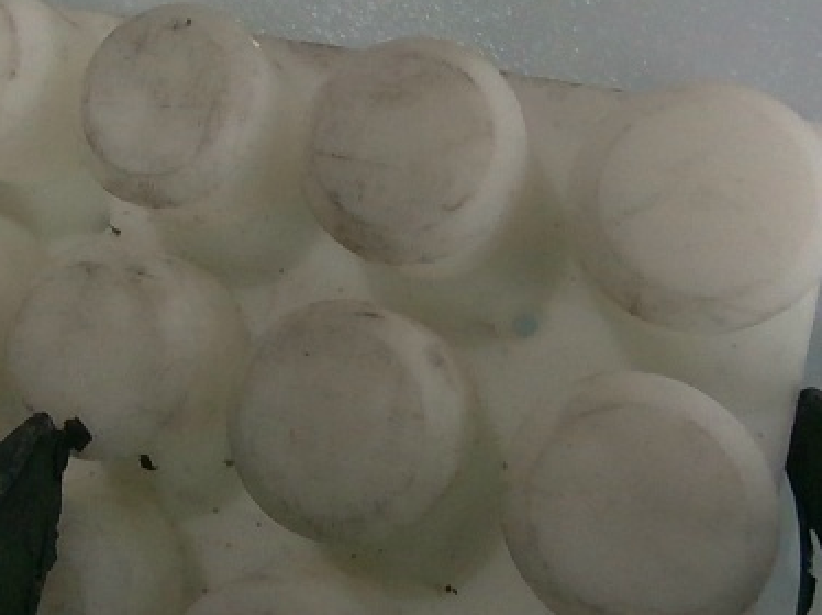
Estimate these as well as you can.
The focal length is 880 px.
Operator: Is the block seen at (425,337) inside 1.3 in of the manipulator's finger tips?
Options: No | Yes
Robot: Yes
